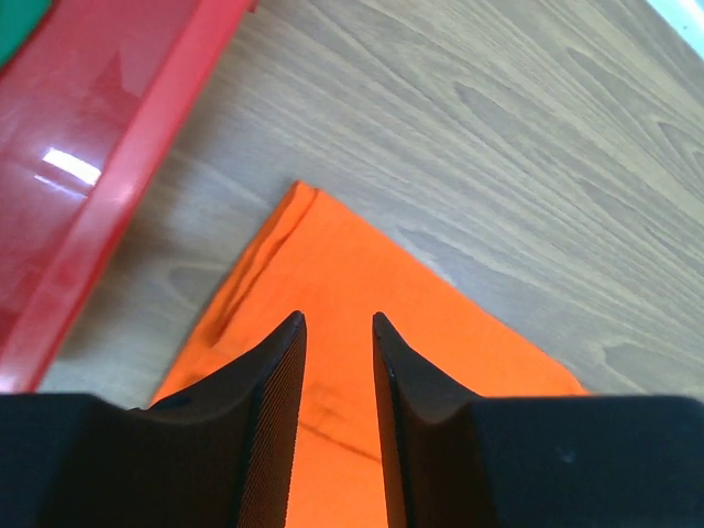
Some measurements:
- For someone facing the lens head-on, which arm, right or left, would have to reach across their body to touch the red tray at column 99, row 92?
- left
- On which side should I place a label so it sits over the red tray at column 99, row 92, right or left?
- left
